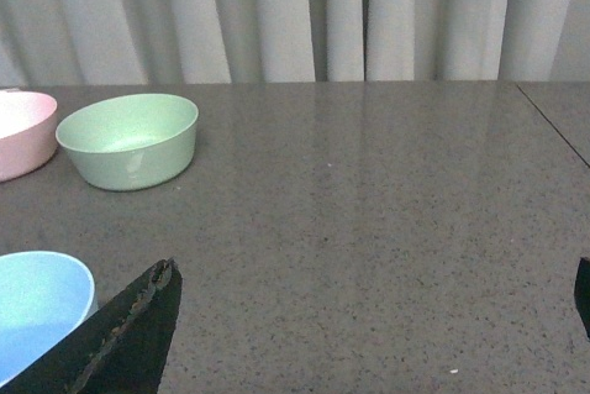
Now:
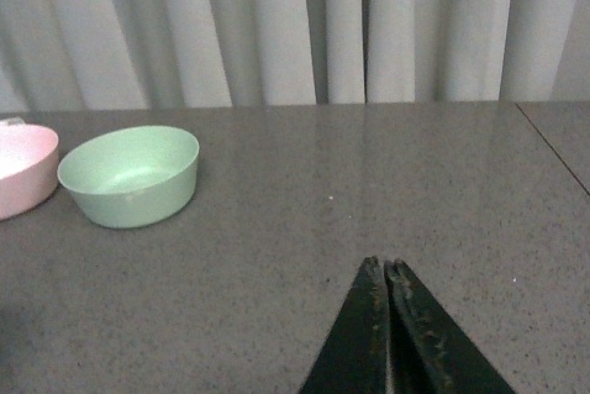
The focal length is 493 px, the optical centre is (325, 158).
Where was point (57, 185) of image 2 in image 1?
[55, 149]
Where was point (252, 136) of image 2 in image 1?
[251, 109]
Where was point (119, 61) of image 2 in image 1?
[118, 35]
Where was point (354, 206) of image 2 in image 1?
[353, 173]
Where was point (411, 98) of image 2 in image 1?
[410, 76]
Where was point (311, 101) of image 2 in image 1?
[310, 79]
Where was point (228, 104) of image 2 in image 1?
[228, 80]
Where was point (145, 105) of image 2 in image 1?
[144, 81]
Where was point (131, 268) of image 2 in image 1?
[128, 226]
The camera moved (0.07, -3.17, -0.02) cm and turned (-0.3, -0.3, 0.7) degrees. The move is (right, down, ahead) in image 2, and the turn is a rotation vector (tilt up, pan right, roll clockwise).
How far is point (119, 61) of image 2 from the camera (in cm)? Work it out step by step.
In image 1: (118, 35)
Lens distortion: small
With the camera's turn undone = (118, 35) rotated by (0.3, 0.3, -0.7) degrees = (119, 35)
Parallax in y = 35 - 61 = -26 px
Pixels from centre = 35 - 158 = -123 px
Depth = (focal length * move down - pixels from centre * move ahead) / parallax = (493 * (-3.17) - (-123) * (-0.02)) / (-26) = (-1562.81 - 2.46) / (-26) = -1565.27 / (-26) = 60.2 cm
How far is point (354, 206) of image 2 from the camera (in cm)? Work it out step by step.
In image 1: (353, 173)
Lens distortion: small
With the camera's turn undone = (353, 173) rotated by (0.3, 0.3, -0.7) degrees = (356, 170)
Parallax in y = 170 - 206 = -36 px
Pixels from centre = 170 - 158 = 12 px
Depth = (focal length * move down - pixels from centre * move ahead) / parallax = (493 * (-3.17) - 12 * (-0.02)) / (-36) = (-1562.81 - (-0.24)) / (-36) = -1562.57 / (-36) = 43.4 cm
